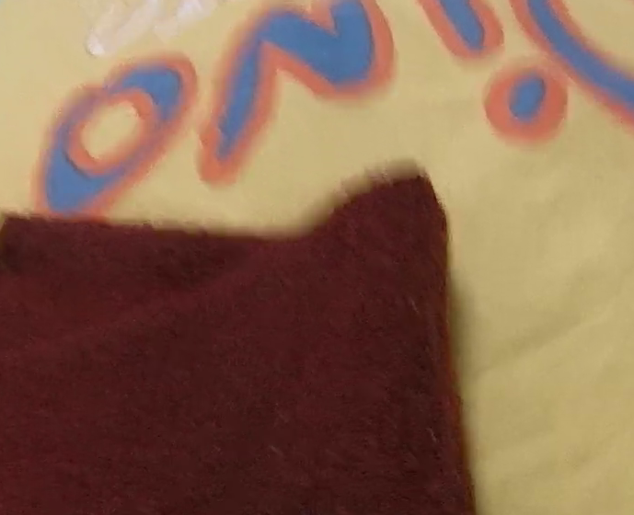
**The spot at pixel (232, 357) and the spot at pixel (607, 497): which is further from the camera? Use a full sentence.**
As for the spot at pixel (232, 357) and the spot at pixel (607, 497), the farther away is the spot at pixel (232, 357).

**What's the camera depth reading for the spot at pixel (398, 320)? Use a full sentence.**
The spot at pixel (398, 320) lies at roughly 0.141 metres from the camera.

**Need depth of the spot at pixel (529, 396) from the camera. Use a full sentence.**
The range from the camera to the spot at pixel (529, 396) is 0.145 metres.

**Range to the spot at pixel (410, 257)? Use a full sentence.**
The camera is separated from the spot at pixel (410, 257) by 0.147 metres.

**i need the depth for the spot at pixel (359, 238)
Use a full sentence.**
The spot at pixel (359, 238) has a depth from the camera of 0.153 metres.

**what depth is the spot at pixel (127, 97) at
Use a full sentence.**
The spot at pixel (127, 97) has a depth from the camera of 0.271 metres.

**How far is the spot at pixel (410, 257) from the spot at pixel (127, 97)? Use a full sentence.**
Taking depth into account, the spot at pixel (410, 257) and the spot at pixel (127, 97) are 0.192 metres apart.

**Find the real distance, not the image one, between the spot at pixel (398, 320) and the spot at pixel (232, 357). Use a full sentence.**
The real-world distance between the spot at pixel (398, 320) and the spot at pixel (232, 357) is approximately 0.048 metres.

